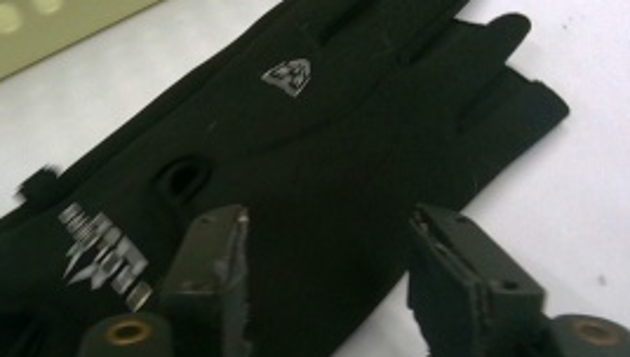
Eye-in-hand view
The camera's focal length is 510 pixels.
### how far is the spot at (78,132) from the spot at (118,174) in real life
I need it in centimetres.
~3.4cm

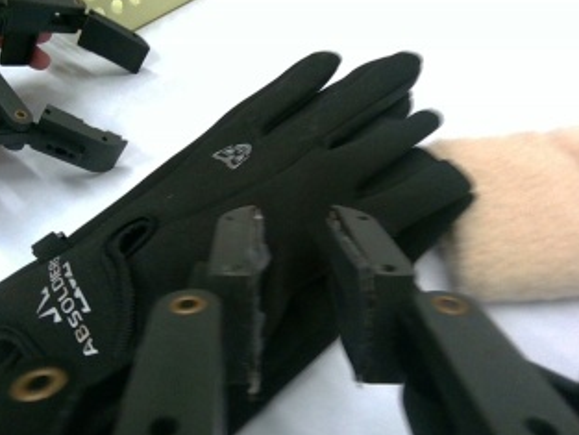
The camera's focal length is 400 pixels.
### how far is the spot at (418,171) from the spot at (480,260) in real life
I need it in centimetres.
~3.7cm

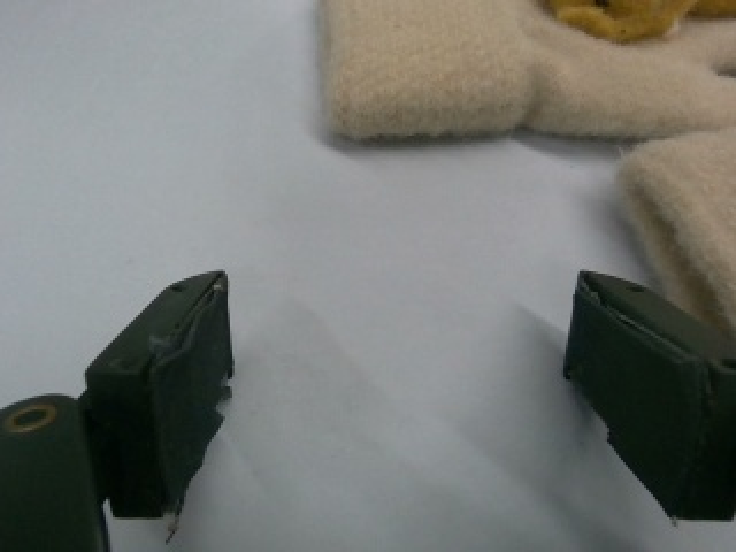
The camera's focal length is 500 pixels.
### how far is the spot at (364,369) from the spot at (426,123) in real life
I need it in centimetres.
~6.6cm

